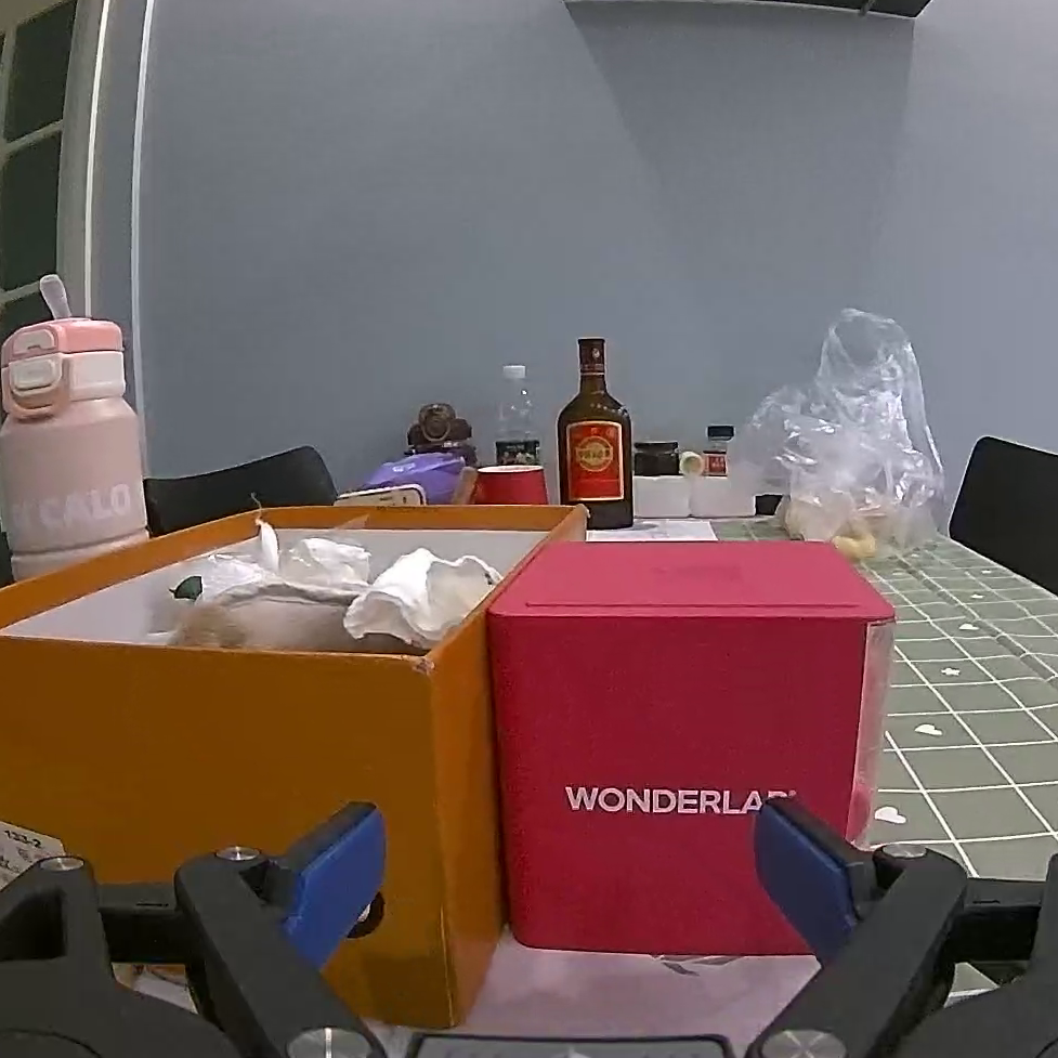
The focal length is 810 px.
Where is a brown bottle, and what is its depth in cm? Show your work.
Position in the image: (592, 425)
Edges: (558, 434), (630, 433)
Apparent size = sqrt((630 - 558)**2 + (434 - 433)**2) = 72 px
True size ~ 9.4 cm
Distance = focal length * true size / apparent size = 810 * 9.4 / 72 = 105.8 cm
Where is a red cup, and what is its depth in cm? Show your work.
Position in the image: (496, 483)
Edges: (475, 484), (546, 484)
Apparent size = 546 - 475 = 71 px
True size ~ 8.3 cm
Distance = focal length * true size / apparent size = 810 * 8.3 / 71 = 94.7 cm
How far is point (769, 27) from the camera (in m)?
0.991
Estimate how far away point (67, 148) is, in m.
1.109
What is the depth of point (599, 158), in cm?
107.6
